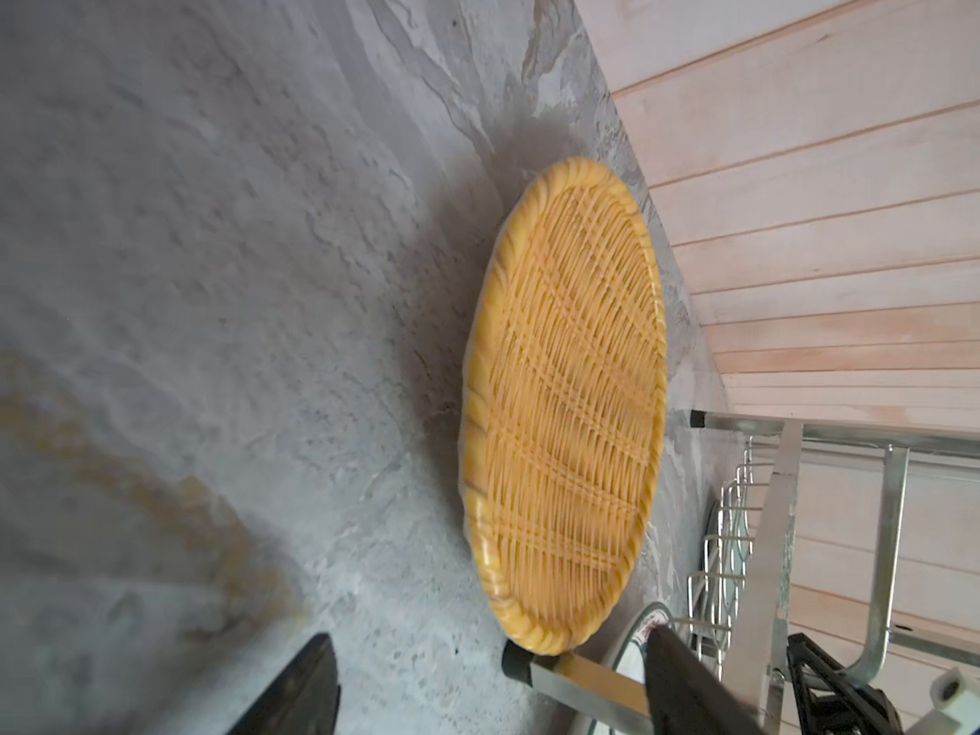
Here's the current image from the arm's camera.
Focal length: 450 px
I can touch the woven-look plate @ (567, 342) with my fingertips by moving 3.3 centimetres to the right, 2.6 centimetres up and 10.7 centimetres forward.
